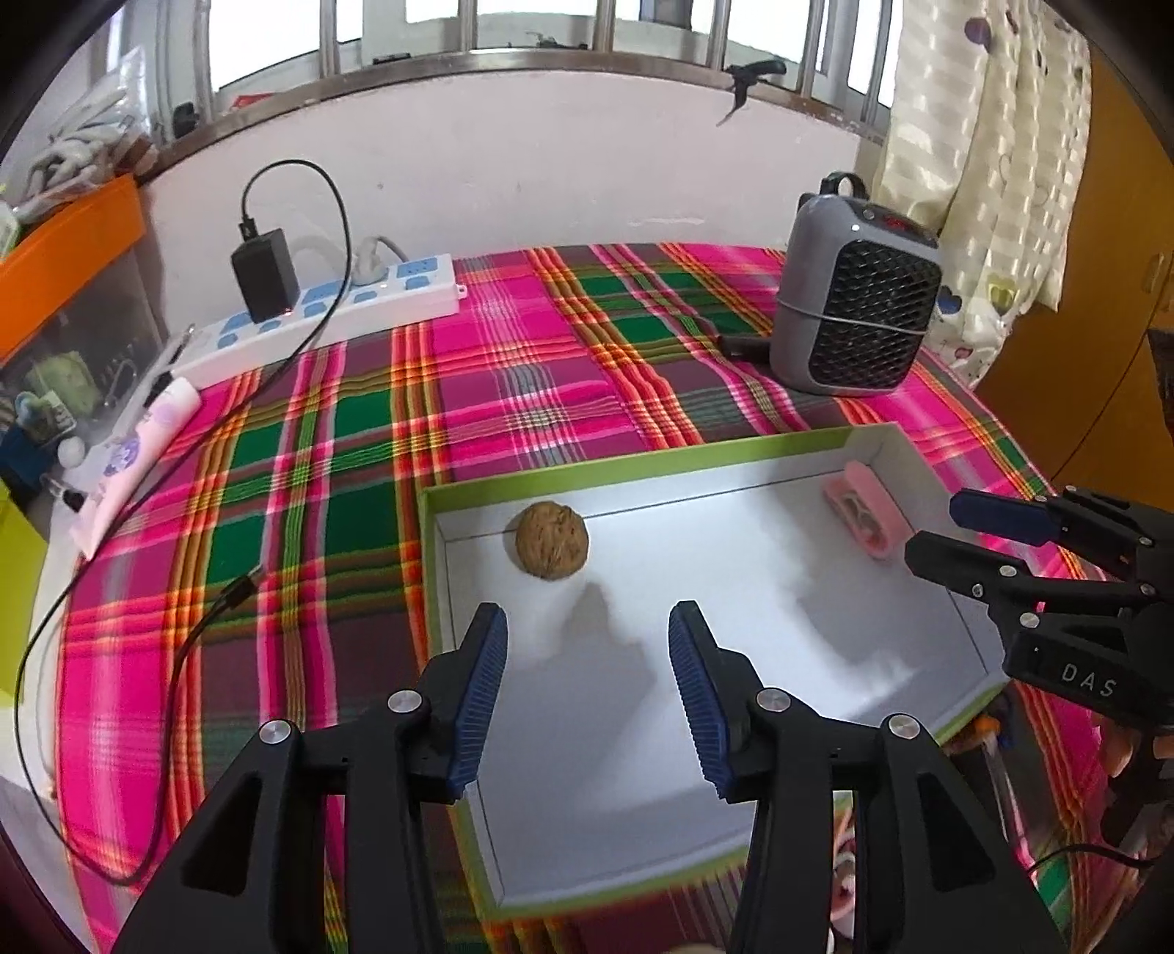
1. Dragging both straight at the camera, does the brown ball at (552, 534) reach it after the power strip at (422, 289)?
No.
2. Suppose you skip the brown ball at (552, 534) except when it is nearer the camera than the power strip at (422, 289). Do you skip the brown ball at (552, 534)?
No.
